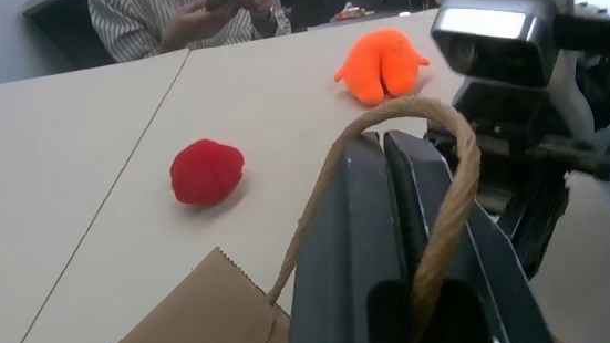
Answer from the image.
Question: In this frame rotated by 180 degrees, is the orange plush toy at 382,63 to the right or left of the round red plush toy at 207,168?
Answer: left

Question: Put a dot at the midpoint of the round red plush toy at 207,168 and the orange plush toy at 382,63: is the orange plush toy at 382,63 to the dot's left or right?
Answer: right

